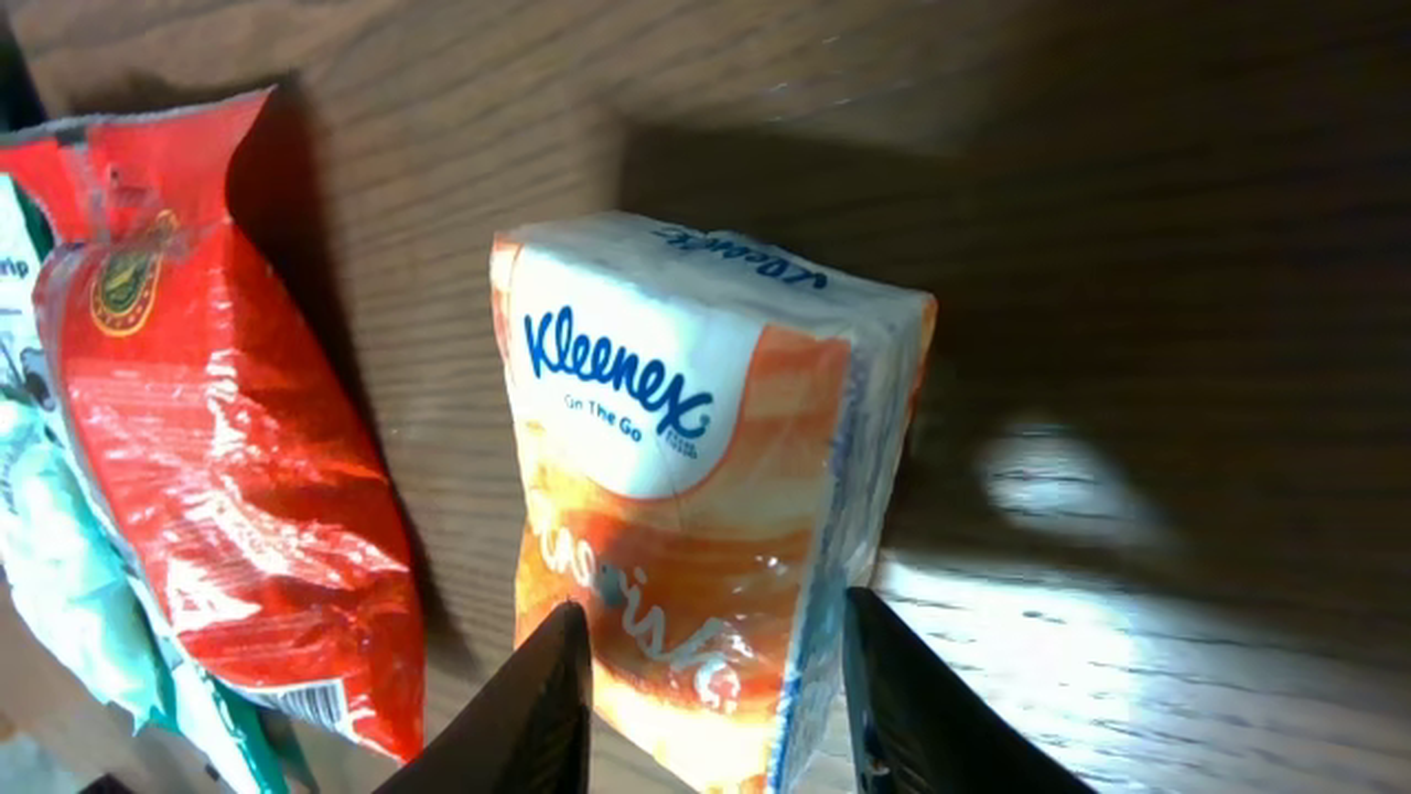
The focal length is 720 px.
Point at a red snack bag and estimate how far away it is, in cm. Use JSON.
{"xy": [217, 437], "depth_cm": 14.8}
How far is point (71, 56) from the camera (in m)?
0.184
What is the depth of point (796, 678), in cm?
8.6
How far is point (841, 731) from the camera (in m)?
0.124
